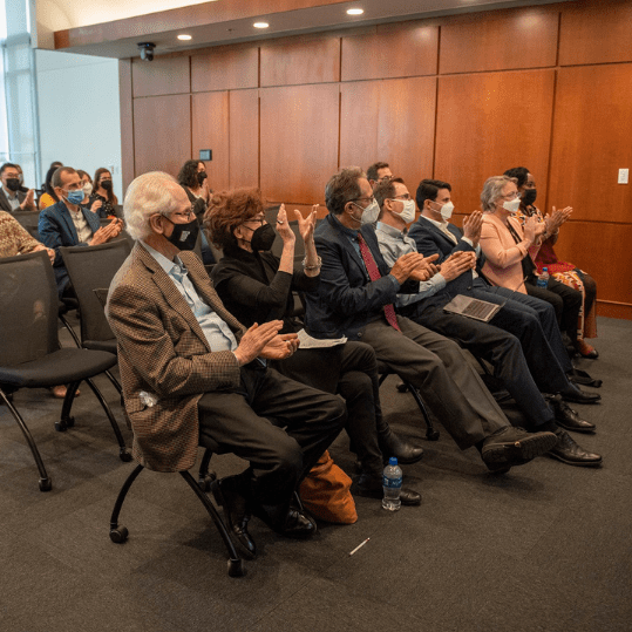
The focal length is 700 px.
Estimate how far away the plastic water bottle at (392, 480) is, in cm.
286.3
